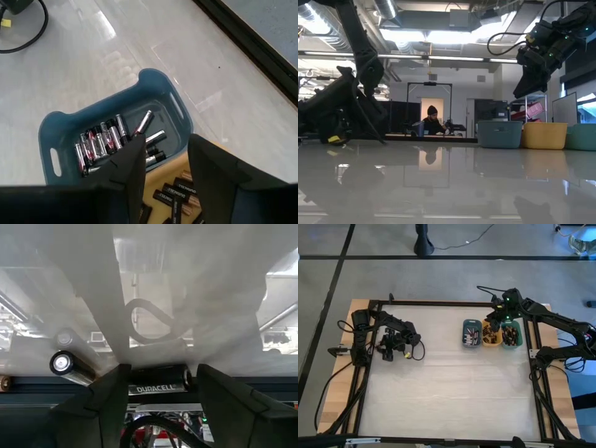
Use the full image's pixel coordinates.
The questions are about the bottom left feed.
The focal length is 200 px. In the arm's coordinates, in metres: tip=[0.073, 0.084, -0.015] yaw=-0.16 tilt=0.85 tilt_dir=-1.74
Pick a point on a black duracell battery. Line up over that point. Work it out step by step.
Black duracell battery: pixel (157, 388)
Where the gripper would land: (163, 373)
Error right in the picture: about -0.002 m
Error up in the picture: about -0.003 m
Picture right, in the arm's axes = (cos(yaw), sin(yaw)) = (cos(-0.16), sin(-0.16)) = (0.987, -0.159)
Picture up, in the arm's axes = (-sin(yaw), cos(yaw)) = (0.159, 0.987)
Move = error right * picture right + error up * picture up = -0.002 * (0.987, -0.159) + (-0.003) * (0.159, 0.987) = (-0.002, -0.003) m
Target = tip + move = (0.073, 0.084) + (-0.002, -0.003) = (0.071, 0.081) m
Distance to move = sqrt((-0.002)^2 + (-0.003)^2) = 0.004 m
Lined up already (within 0.02 m)? 0.004 < 0.02, so yes
